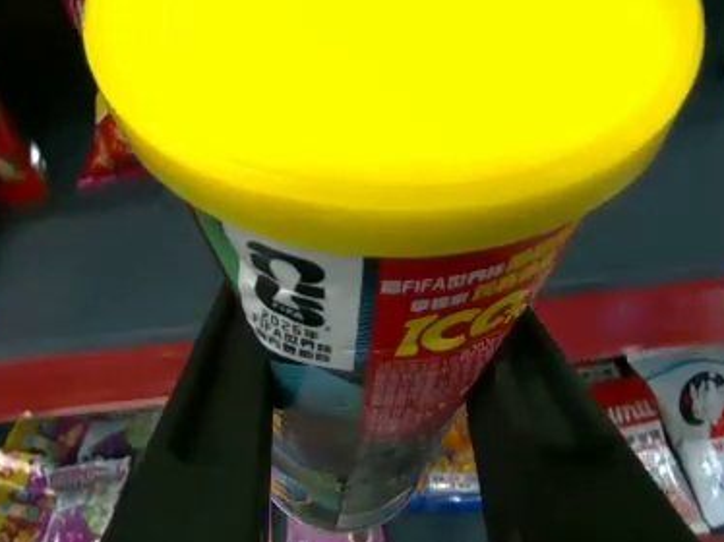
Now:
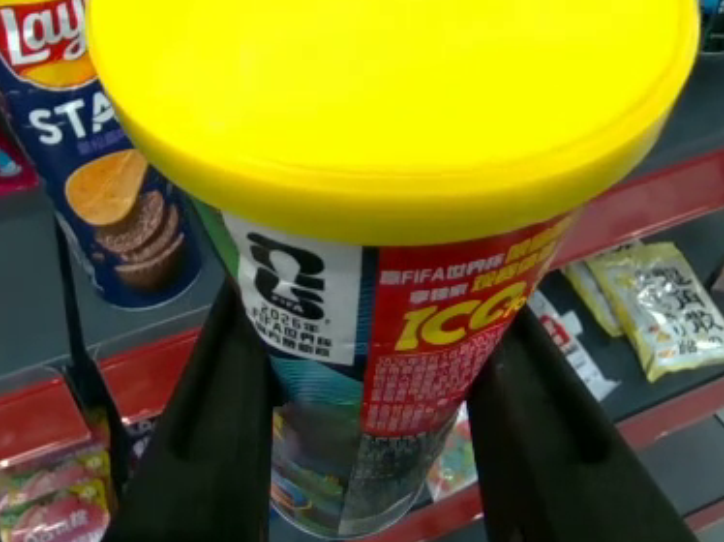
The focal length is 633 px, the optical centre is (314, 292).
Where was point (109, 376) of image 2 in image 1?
hidden
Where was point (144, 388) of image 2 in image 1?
hidden
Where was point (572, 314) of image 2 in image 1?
out of view
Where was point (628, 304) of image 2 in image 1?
out of view
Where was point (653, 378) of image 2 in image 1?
out of view
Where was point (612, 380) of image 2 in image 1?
out of view
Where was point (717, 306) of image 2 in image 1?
out of view
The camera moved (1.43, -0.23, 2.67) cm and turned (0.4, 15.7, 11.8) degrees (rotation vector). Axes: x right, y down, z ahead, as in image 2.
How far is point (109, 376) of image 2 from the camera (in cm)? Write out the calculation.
Same point in image 1: hidden, so can't triangulate
Estimated depth ~ 32.1 cm
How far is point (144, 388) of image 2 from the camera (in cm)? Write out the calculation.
Same point in image 1: hidden, so can't triangulate
Estimated depth ~ 32.6 cm
